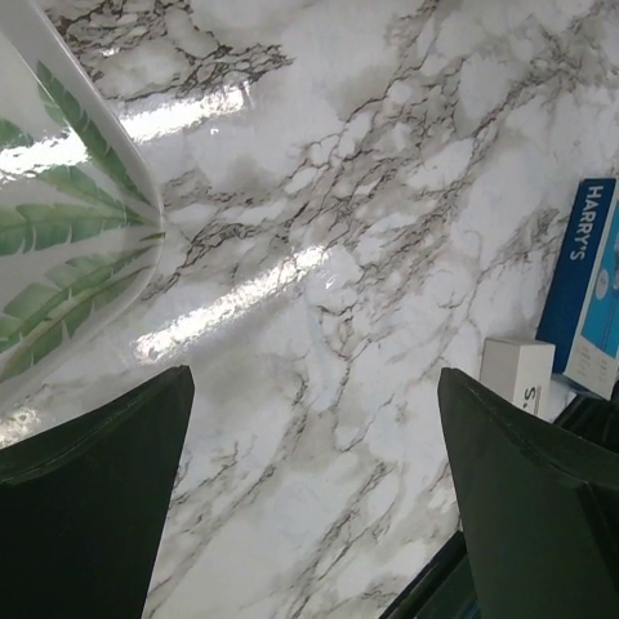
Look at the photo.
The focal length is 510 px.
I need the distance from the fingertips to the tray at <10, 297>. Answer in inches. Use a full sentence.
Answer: The tray at <10, 297> lies roughly 5 inches from the fingertips.
